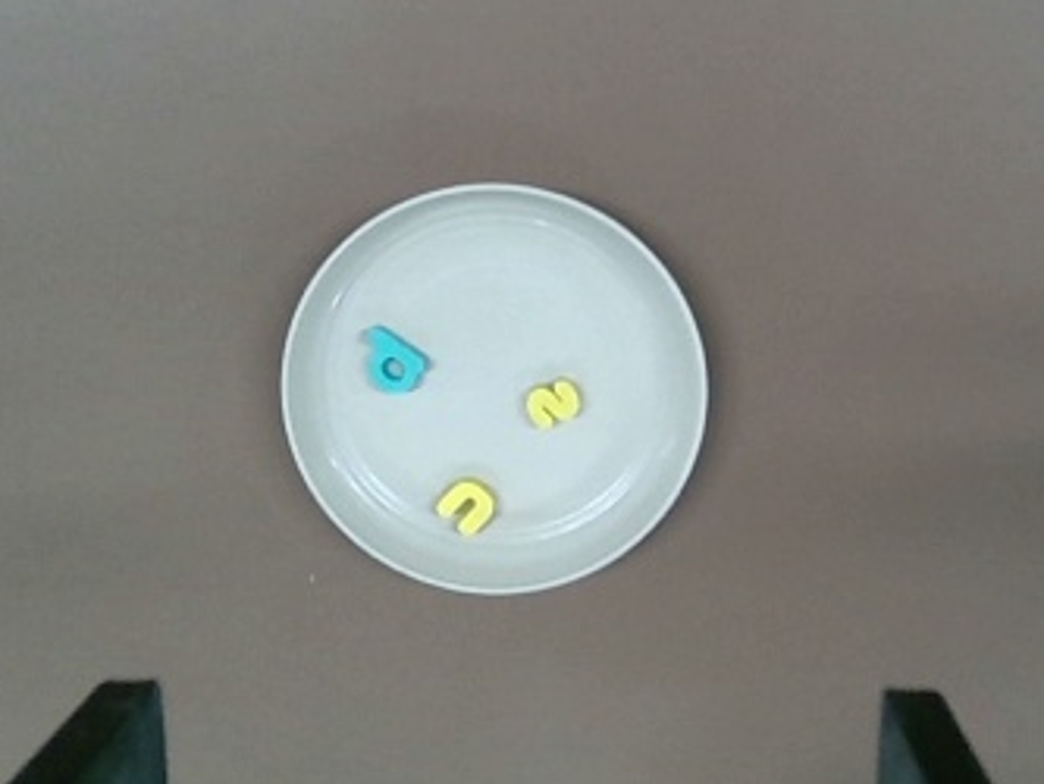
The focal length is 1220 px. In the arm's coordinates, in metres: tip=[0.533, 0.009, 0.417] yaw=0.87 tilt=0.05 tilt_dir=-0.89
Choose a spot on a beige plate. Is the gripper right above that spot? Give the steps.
Beige plate: pixel (547, 274)
Where the gripper would land: (588, 262)
Error right in the picture ≈ -0.020 m
Error up in the picture ≈ -0.006 m
Picture right, in the arm's axes = (cos(yaw), sin(yaw)) = (cos(0.87), sin(0.87)) = (0.645, 0.764)
Picture up, in the arm's axes = (-sin(yaw), cos(yaw)) = (-0.764, 0.645)
Move = error right * picture right + error up * picture up = -0.020 * (0.645, 0.764) + (-0.006) * (-0.764, 0.645) = (-0.008, -0.019) m
Target = tip + move = (0.533, 0.009) + (-0.008, -0.019) = (0.525, -0.010) m
Distance to move = sqrt((-0.008)^2 + (-0.019)^2) = 0.021 m
Lined up (within 0.02 m)? 0.021 >= 0.02, so no
